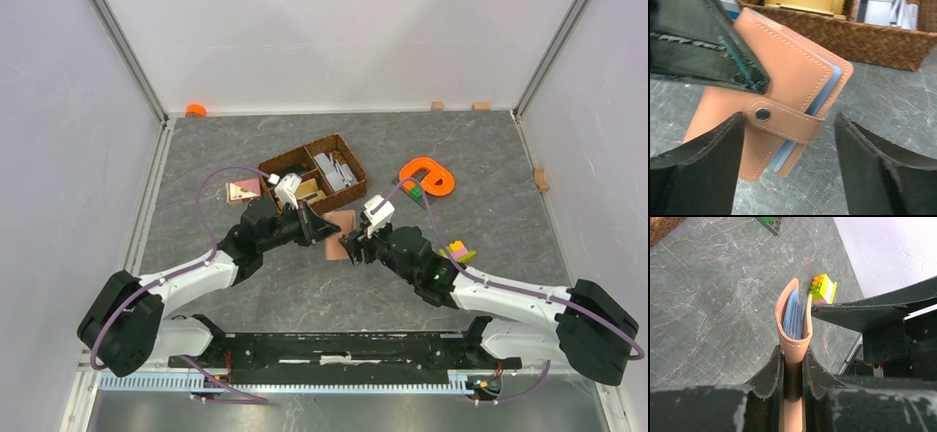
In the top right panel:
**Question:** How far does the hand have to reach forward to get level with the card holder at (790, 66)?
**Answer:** About 2.0 centimeters, forward only.

